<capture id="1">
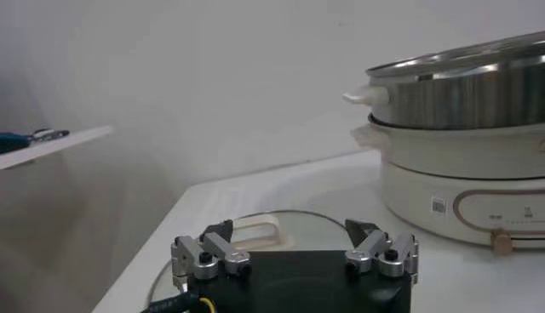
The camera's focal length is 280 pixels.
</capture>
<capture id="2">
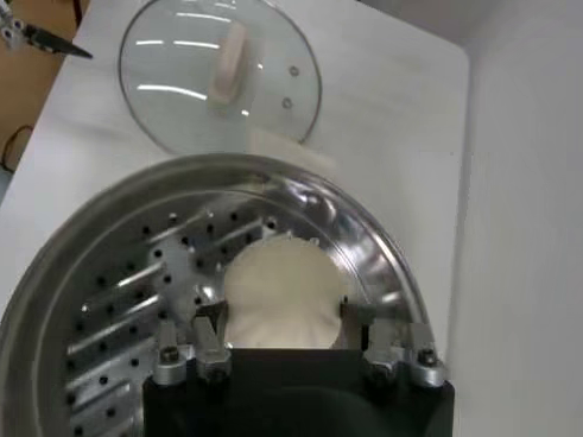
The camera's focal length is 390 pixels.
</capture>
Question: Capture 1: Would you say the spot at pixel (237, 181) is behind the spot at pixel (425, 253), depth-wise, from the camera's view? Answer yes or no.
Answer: Yes

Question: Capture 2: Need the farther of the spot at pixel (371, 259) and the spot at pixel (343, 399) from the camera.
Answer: The spot at pixel (371, 259)

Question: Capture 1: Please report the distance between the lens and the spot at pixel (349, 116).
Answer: 745 millimeters

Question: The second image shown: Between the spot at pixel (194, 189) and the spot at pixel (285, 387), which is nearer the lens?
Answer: The spot at pixel (285, 387)

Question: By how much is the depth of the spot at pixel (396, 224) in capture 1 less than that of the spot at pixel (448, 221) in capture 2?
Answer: 212 millimeters

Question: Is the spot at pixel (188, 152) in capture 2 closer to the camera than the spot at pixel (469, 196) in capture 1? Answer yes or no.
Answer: No

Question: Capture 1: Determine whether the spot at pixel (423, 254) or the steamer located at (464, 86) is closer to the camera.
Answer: The steamer located at (464, 86)

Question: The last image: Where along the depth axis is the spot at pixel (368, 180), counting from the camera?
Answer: 592 millimeters

